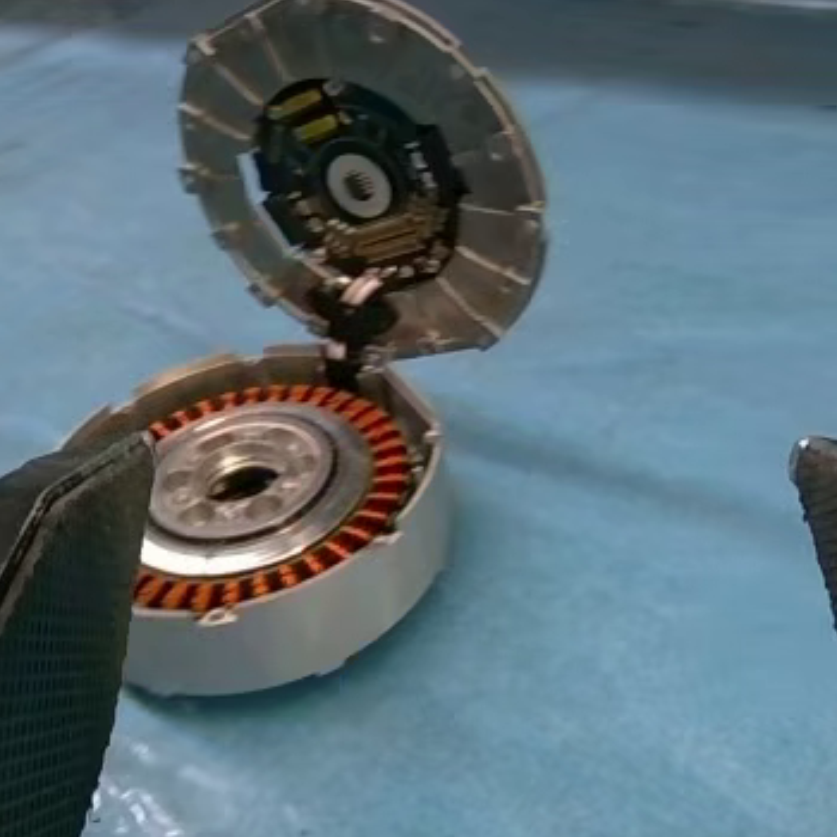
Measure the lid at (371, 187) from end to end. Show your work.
Physical size: about 9.0 cm
Endpoints: (259, 2), (468, 346)
Size in pixels = sqrt((468 - 259)^2 + (346 - 2)^2) = 403 px
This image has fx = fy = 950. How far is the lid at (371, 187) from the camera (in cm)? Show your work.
Distance = focal length * physical size / size in pixels = 950 * 9.0 / 403 = 21.2 cm
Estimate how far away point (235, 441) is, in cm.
22.9
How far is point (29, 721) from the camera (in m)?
0.07
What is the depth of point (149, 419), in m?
0.25
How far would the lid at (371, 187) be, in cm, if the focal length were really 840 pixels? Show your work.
Distance = focal length * physical size / size in pixels = 840 * 9.0 / 403 = 18.8 cm
